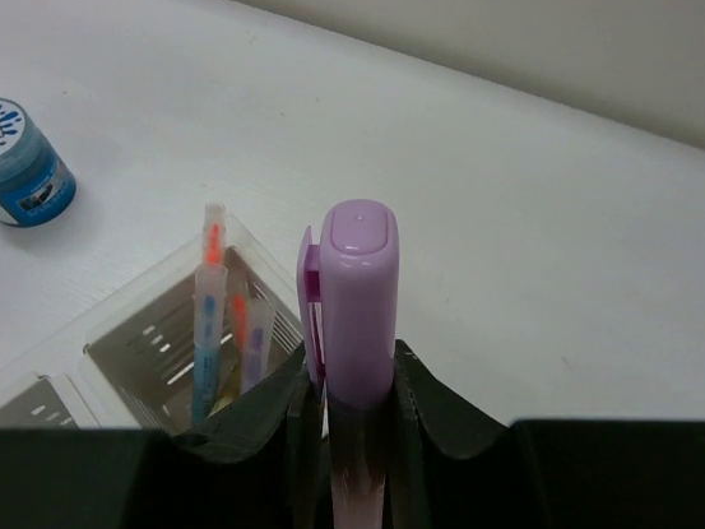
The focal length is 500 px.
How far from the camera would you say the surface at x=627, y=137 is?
It's 443 millimetres away.

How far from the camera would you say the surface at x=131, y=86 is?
It's 457 millimetres away.

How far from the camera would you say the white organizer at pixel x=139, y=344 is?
It's 225 millimetres away.

